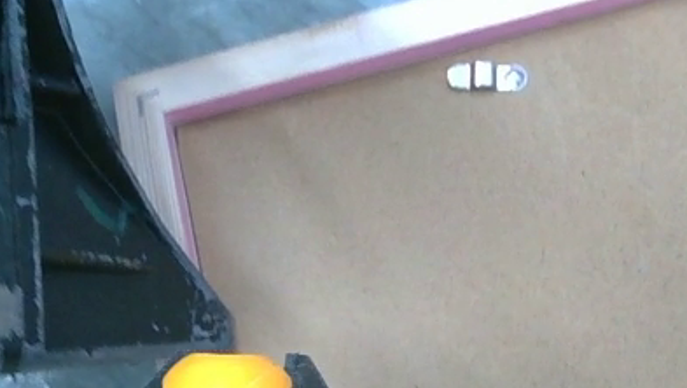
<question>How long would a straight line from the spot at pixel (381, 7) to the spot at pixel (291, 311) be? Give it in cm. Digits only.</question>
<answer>9.5</answer>
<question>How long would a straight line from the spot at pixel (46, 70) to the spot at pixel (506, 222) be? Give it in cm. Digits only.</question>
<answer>13.1</answer>
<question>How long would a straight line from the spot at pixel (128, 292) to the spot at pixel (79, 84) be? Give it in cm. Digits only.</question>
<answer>5.0</answer>
